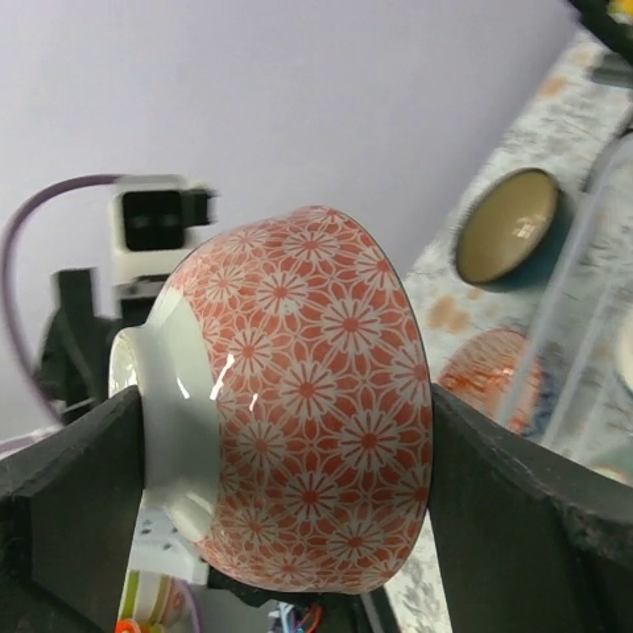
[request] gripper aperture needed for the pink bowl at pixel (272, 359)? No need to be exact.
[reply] approximately 7cm
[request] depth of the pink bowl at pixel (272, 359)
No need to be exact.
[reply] approximately 13cm
